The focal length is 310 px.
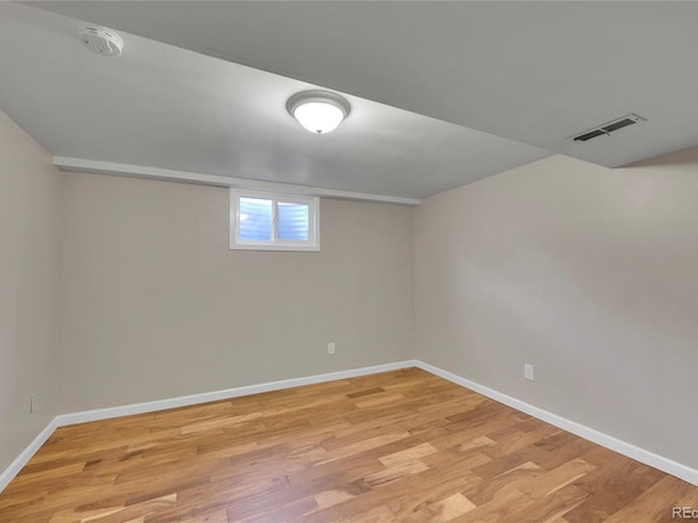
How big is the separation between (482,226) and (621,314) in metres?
1.45

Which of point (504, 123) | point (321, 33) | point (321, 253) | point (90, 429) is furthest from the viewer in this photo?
point (321, 253)

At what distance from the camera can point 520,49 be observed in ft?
3.44

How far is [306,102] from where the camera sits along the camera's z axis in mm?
1700

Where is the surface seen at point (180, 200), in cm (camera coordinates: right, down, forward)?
(-167, -60, 312)

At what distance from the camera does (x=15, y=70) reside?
4.93 ft

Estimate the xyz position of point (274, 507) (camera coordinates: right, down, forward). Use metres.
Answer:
(-0.40, 1.35, 1.71)

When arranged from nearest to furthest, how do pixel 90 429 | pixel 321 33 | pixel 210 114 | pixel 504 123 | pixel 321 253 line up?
pixel 321 33 < pixel 504 123 < pixel 210 114 < pixel 90 429 < pixel 321 253

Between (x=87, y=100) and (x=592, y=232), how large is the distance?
136 inches

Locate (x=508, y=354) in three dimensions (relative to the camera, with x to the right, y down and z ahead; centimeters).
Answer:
(156, 90, 297)

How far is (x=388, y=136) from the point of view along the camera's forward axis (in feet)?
7.27

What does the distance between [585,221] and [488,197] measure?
0.98 m

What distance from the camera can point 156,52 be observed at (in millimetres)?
1335

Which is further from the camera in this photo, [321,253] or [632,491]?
[321,253]

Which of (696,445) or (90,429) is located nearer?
(696,445)

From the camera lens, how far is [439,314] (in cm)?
384

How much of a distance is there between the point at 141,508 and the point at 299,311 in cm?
210

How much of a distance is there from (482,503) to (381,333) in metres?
2.39

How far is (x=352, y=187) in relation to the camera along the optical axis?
3.57 meters

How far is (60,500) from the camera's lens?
1807 millimetres

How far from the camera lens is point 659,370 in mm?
1968

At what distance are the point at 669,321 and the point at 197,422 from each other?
360 centimetres
